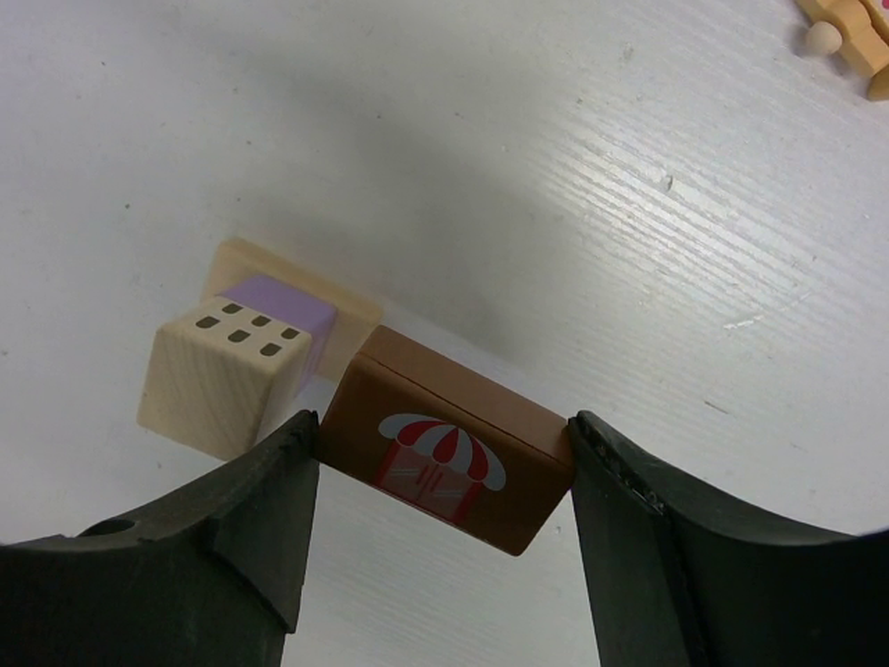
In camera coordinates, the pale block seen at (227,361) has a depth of 12.9 cm.
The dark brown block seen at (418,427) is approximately 3.7 cm in width.
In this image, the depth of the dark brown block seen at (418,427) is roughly 12.9 cm.
